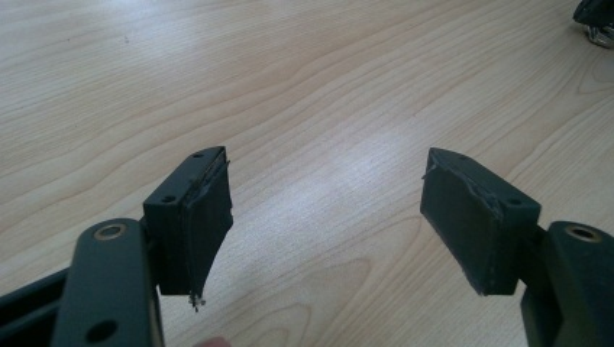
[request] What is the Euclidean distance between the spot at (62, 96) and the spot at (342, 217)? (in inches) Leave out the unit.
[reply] 7.0
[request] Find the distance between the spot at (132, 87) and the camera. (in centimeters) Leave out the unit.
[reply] 19.4
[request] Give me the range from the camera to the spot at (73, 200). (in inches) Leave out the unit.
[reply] 6.1
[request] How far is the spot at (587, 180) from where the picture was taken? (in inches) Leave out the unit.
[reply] 7.7
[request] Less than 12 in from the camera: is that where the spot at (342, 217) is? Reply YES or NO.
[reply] YES
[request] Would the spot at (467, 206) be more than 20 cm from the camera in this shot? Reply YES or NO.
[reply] NO
